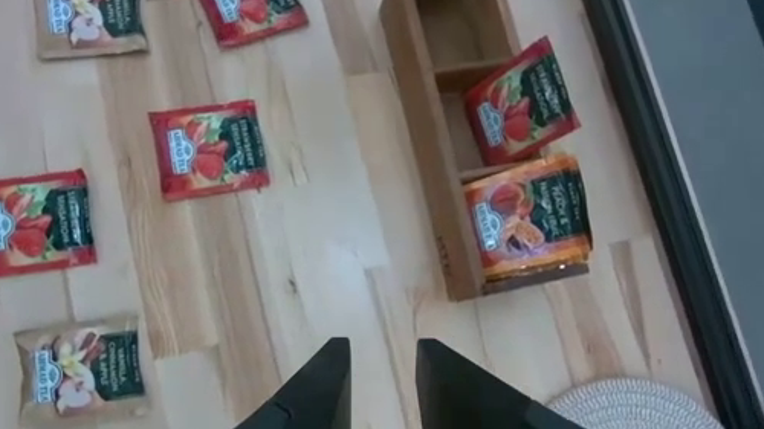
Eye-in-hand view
> To bring the wooden tray at (451, 38) to the red strawberry sachet at (31, 211), is the motion to the right or to the left in the image?
[1] right [2] left
2
> which way to slide the pale round disc at (634, 411) so it lines up with the gripper, left or right in the photo?
[1] left [2] right
1
> In the image, to move the wooden tray at (451, 38) to the pale round disc at (634, 411), is the direction down or up?
[1] up [2] down
2
> Which vertical direction in the frame gets the red strawberry sachet at (31, 211) over to the wooden tray at (451, 38)?
[1] down [2] up
2
